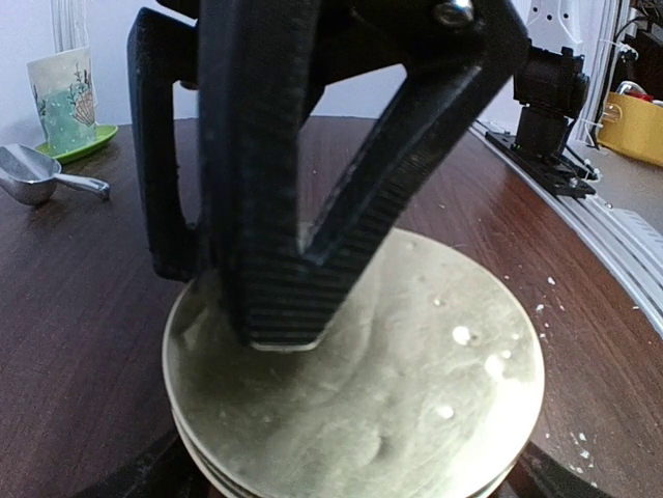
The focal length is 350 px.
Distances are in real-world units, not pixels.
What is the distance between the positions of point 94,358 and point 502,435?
164 mm

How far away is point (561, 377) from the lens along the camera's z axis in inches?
5.33

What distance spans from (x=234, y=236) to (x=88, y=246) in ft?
0.738

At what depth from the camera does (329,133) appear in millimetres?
426

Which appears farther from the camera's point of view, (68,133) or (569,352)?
(68,133)

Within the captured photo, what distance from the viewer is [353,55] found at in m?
0.090

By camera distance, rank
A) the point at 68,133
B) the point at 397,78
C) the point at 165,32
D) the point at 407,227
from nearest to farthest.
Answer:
the point at 165,32
the point at 407,227
the point at 68,133
the point at 397,78

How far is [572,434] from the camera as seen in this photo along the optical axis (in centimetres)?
11.1

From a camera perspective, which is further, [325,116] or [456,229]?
[325,116]

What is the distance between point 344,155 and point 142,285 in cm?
25.0

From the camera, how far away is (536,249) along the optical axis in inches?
8.90

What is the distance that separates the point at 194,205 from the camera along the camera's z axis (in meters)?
0.256

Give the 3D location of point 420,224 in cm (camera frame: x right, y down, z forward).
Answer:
(5.7, -2.5, 24.2)

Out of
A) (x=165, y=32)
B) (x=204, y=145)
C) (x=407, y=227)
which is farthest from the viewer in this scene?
(x=407, y=227)

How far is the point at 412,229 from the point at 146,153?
18.9cm

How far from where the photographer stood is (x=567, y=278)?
199mm

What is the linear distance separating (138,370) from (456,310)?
131mm

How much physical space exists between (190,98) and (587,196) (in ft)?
1.984

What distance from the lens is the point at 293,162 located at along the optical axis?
45 mm

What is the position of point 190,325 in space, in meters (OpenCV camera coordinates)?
(-0.030, 0.013, 0.065)

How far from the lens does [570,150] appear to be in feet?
1.436

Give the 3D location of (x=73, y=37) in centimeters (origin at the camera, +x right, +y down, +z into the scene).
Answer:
(-50.4, -41.7, 43.2)

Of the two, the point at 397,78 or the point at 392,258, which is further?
the point at 397,78
